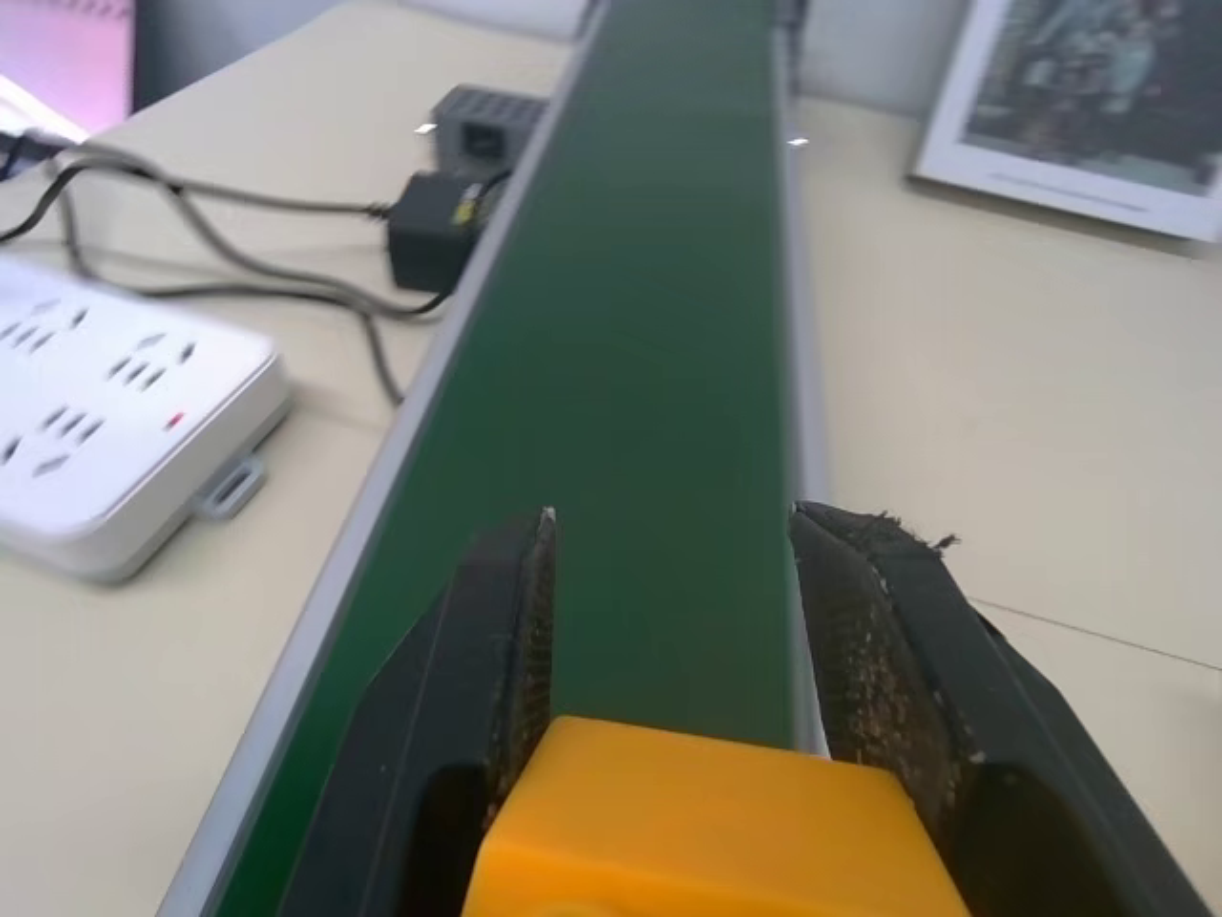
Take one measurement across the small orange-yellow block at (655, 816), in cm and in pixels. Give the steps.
True span ≈ 3.5 cm
Edge pixels: (497, 816), (917, 816)
Span in pixels = 917 − 497 = 420 px
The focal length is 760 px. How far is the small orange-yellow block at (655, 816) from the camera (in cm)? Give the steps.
Depth = focal length × true span ÷ span in pixels = 760 × 3.5 ÷ 420 = 6.3 cm
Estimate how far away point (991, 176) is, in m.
0.434
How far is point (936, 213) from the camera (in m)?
0.438
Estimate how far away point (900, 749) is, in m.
0.069
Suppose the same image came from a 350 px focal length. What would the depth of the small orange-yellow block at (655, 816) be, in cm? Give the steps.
Depth = focal length × true span ÷ span in pixels = 350 × 3.5 ÷ 420 = 2.9 cm
